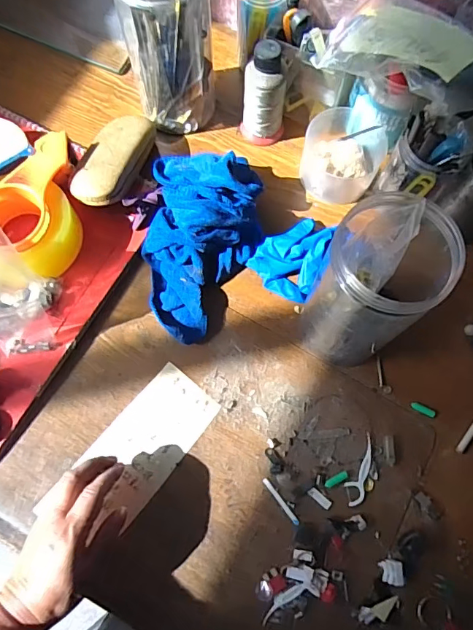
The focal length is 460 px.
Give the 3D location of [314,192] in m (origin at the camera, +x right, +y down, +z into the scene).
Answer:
(0.099, -0.155, 0.578)

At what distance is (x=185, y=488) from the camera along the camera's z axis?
0.46 meters

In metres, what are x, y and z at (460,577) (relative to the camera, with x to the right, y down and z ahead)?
(0.217, 0.254, 0.443)

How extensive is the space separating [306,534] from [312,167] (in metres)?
0.41

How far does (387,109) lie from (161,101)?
274 millimetres

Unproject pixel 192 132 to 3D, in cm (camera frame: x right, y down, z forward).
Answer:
(-5.9, -24.5, 61.5)

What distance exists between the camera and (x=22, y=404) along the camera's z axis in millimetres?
482

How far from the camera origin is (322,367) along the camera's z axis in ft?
1.69

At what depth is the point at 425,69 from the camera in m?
0.43

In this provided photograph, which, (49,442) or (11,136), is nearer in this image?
(49,442)

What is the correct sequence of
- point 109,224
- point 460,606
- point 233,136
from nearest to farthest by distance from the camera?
point 460,606 → point 109,224 → point 233,136

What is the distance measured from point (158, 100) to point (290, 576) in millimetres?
554

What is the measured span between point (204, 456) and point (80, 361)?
17.2 cm

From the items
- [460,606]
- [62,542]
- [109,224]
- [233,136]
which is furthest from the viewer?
[233,136]

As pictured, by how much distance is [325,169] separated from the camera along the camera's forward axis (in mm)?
559

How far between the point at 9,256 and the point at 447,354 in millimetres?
482

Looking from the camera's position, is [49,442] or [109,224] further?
[109,224]

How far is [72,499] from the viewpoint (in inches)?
15.45

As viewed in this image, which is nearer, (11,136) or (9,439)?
(9,439)

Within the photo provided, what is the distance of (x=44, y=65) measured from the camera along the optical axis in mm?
644

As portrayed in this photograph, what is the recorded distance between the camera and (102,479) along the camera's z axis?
1.338 ft

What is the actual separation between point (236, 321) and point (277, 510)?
0.675 ft

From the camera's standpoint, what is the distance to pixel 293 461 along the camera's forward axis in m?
0.48
